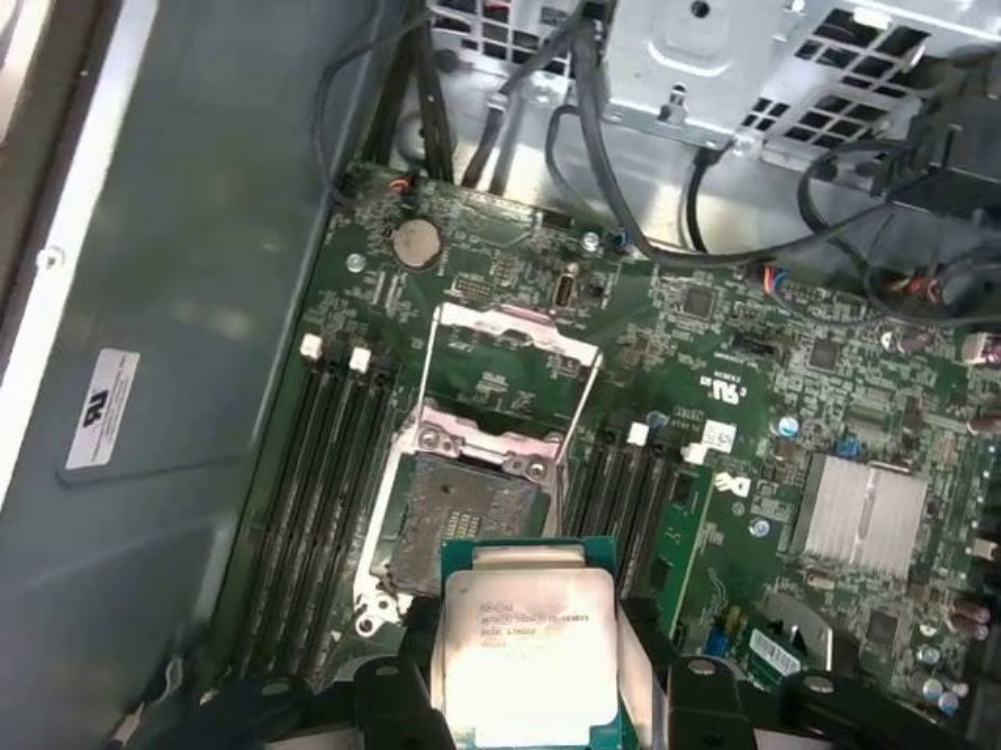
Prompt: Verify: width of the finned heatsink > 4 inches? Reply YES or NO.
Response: NO

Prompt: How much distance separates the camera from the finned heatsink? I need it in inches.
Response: ~9.8 inches

